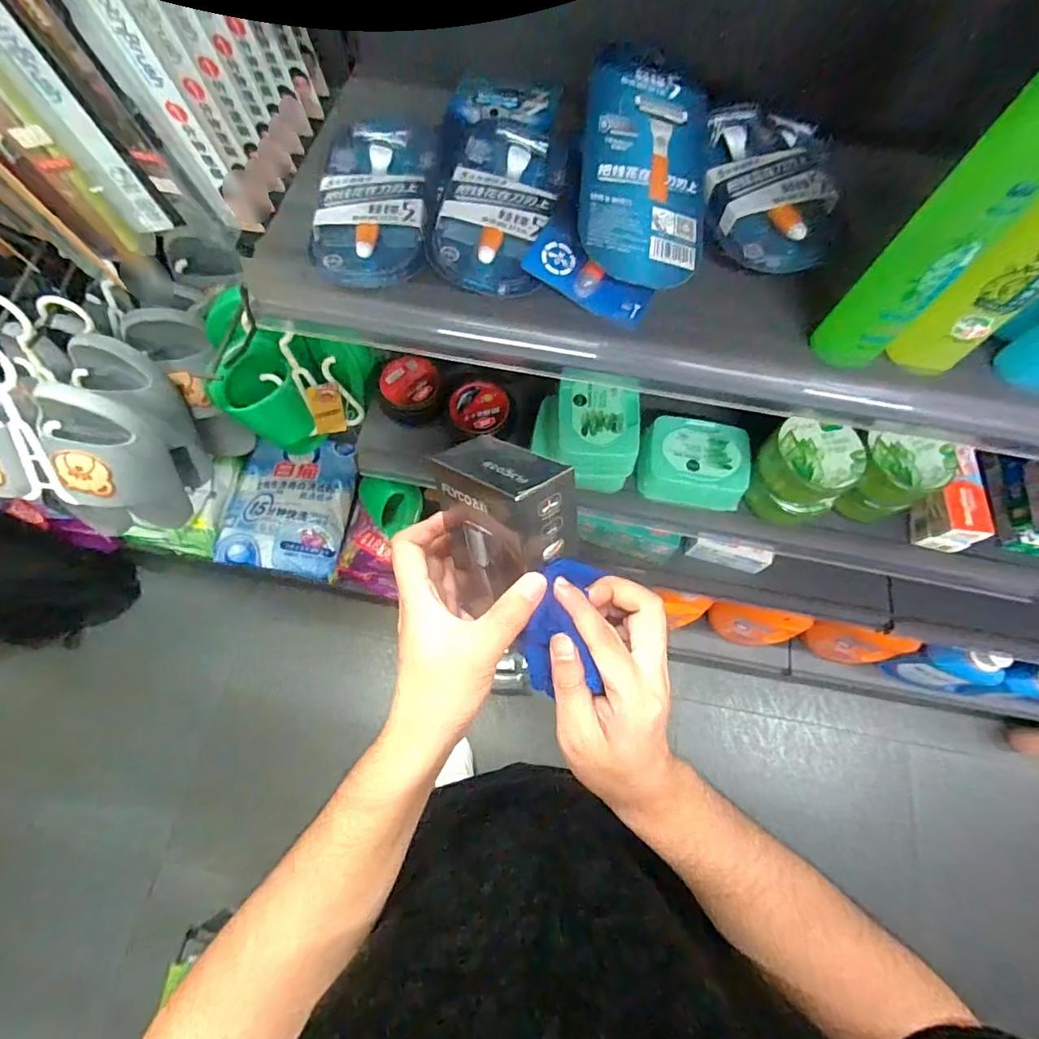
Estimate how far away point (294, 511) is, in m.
1.227
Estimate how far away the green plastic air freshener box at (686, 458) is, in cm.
61.5
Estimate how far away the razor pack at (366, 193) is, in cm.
40.8
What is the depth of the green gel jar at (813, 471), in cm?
58.6
